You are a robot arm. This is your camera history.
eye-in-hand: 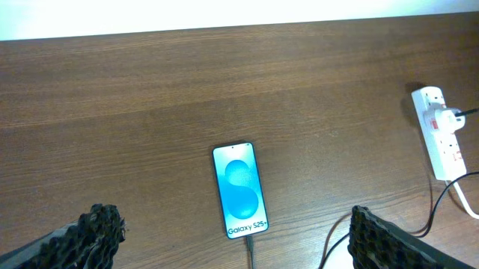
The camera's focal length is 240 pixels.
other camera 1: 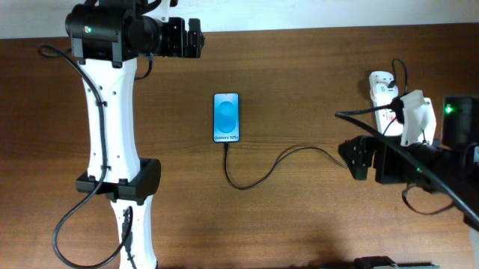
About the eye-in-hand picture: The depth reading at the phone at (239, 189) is 16.7 inches.
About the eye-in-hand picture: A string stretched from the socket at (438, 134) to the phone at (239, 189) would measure 17.6 inches.
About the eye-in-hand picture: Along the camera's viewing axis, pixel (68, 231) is 2.8 inches out.
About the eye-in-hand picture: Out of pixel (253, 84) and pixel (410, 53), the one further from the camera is pixel (410, 53).
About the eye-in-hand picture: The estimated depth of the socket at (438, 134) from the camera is 20.4 inches.
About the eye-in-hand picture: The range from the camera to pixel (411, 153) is 20.8 inches.
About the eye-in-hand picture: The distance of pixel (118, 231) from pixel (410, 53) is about 28.0 inches.
